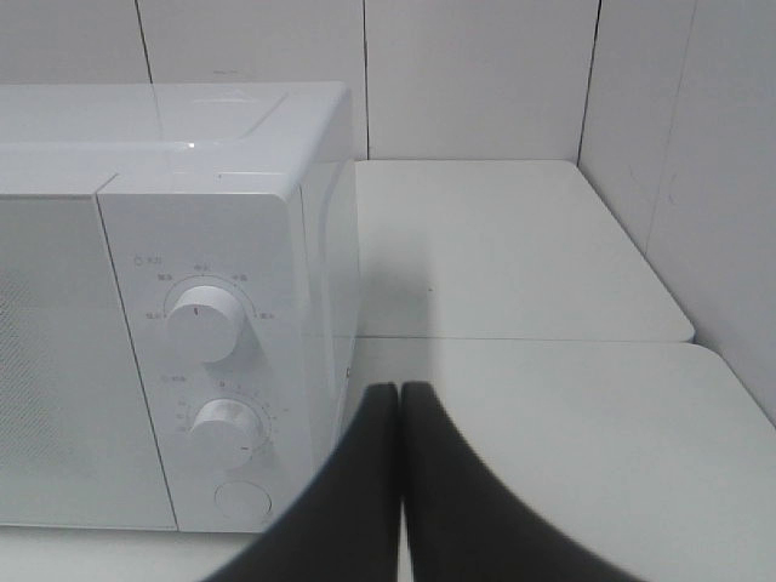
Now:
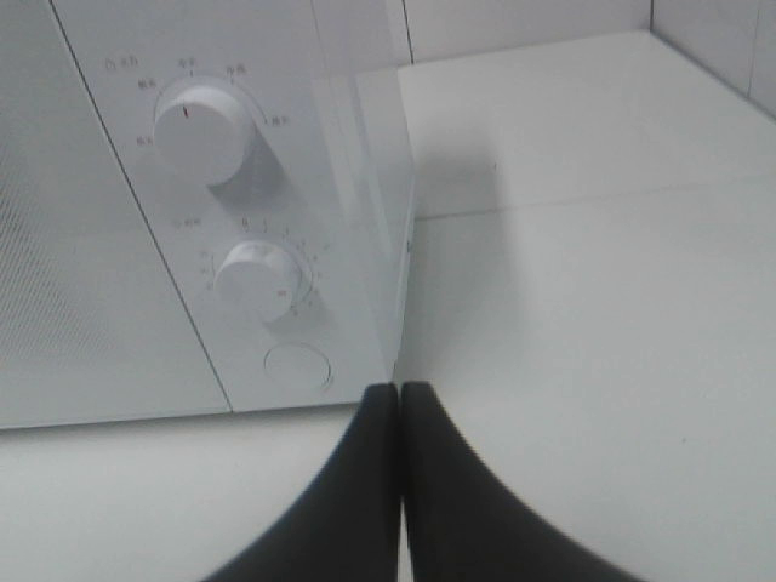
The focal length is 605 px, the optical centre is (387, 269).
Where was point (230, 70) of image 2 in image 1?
[236, 279]
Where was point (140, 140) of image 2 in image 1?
[148, 315]
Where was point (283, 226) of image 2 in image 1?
[254, 390]
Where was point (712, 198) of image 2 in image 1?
[604, 355]
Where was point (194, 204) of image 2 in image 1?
[183, 366]
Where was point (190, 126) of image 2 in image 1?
[198, 321]
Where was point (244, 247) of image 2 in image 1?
[218, 405]
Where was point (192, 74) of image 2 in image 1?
[204, 277]
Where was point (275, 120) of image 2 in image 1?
[263, 315]
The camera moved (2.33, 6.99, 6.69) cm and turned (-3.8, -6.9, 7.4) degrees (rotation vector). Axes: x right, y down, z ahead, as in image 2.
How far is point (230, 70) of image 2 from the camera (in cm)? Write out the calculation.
Same point in image 1: (236, 279)
Lens distortion: small
Corrected for the turn = (236, 279) rotated by (3.8, 6.9, -7.4) degrees = (311, 253)
Shift in y = 253 − 70 = 183 px
Pixels from centre = 253 − 269 = -16 px
Depth = (focal length × move down − pixels from centre × move ahead) ÷ shift = (605 × 6.99 − (-16) × 6.69) ÷ 183 = (4228.95 − (-107.04)) ÷ 183 = 4335.99 ÷ 183 = 23.7 cm
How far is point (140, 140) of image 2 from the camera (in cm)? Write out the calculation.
Same point in image 1: (148, 315)
Lens distortion: small
Corrected for the turn = (148, 315) rotated by (3.8, 6.9, -7.4) degrees = (234, 298)
Shift in y = 298 − 140 = 158 px
Pixels from centre = 298 − 269 = 29 px
Depth = (focal length × move down − pixels from centre × move ahead) ÷ shift = (605 × 6.99 − 29 × 6.69) ÷ 158 = (4228.95 − 194.01) ÷ 158 = 4034.94 ÷ 158 = 25.5 cm
